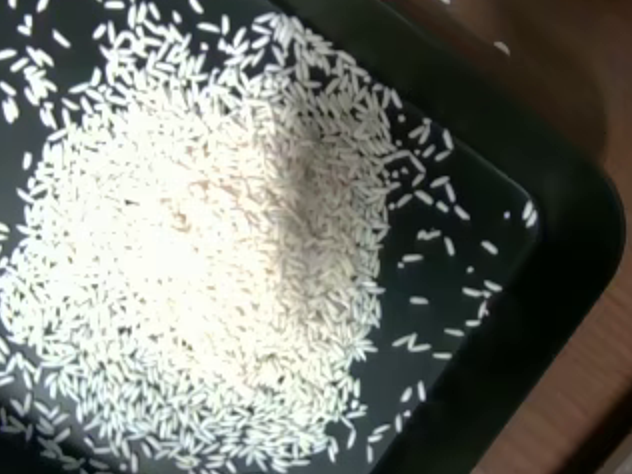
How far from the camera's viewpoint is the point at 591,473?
0.227 meters

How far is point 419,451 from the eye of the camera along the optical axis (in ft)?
0.703

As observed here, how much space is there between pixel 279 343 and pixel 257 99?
79 mm

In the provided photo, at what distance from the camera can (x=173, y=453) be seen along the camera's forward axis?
0.219m

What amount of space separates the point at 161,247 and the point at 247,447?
2.89 inches

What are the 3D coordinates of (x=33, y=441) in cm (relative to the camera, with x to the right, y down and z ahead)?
(-9.4, 6.8, 21.7)

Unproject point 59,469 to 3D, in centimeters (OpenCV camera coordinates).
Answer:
(-8.7, 7.8, 21.8)

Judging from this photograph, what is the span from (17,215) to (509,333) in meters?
0.163

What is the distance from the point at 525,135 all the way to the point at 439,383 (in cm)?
8.7

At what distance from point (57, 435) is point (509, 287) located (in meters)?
0.160

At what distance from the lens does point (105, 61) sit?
208mm

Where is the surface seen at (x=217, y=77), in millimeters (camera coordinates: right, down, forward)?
(-30, -50, 209)

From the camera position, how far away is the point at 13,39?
0.678 feet

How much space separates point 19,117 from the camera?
0.208 meters

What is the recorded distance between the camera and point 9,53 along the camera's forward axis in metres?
0.207

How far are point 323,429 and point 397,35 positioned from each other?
0.129 metres

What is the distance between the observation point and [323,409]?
0.717ft

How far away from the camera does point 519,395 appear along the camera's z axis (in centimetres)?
19.0
